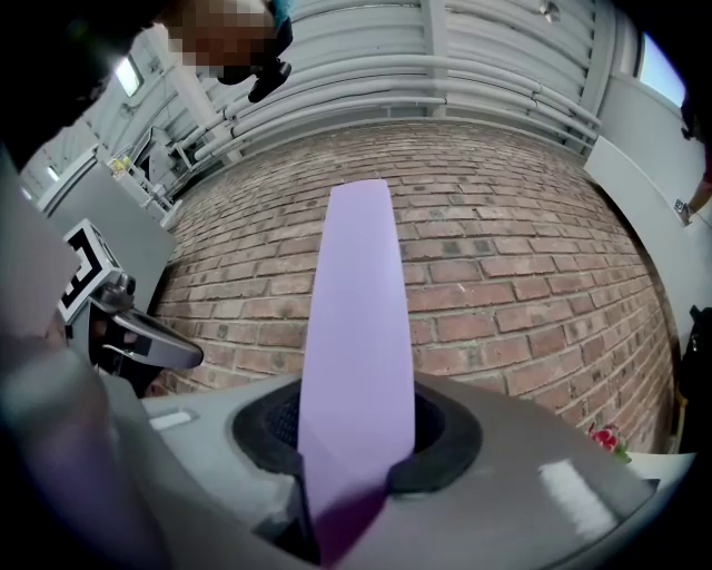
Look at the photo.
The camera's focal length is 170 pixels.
depth of the spot at <453, 360> (meters) = 0.252
closer to viewer the spot at <427, 148> vs the spot at <478, 366> = spot at <478, 366>
distance between the spot at <285, 244> and the spot at <478, 366> (meters) = 0.529
